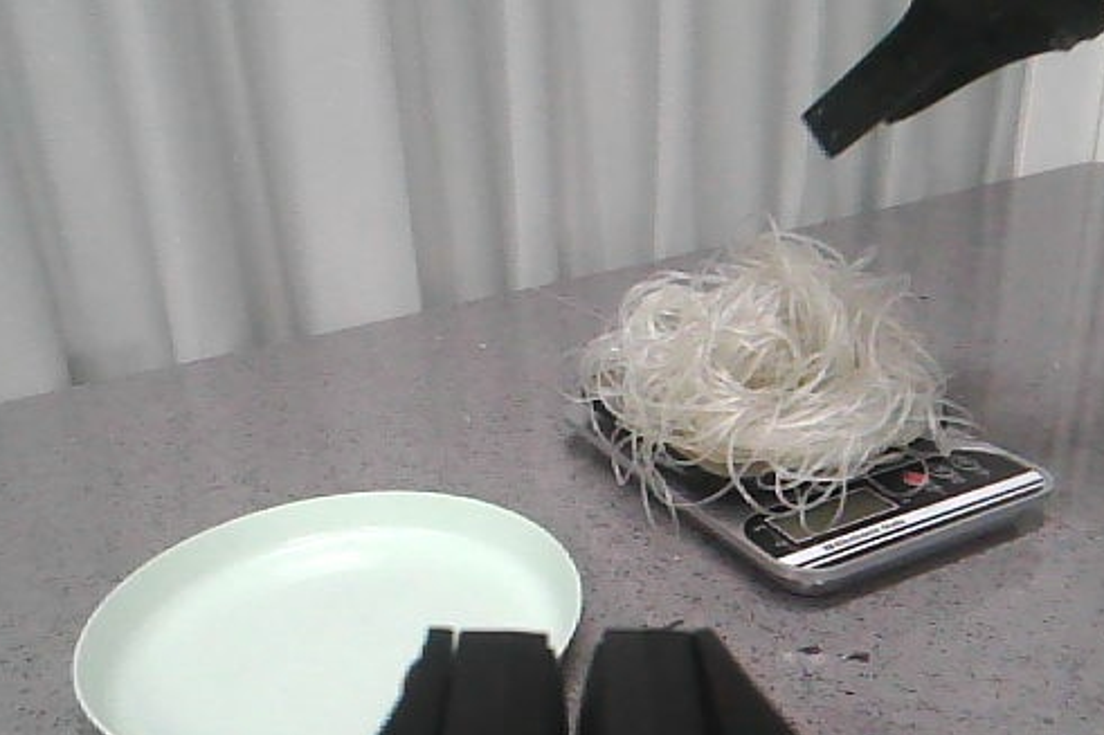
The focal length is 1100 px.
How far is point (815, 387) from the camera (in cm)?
47.5
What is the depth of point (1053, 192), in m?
1.038
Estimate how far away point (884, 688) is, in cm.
39.1
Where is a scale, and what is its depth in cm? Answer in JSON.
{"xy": [931, 500], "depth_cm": 47.0}
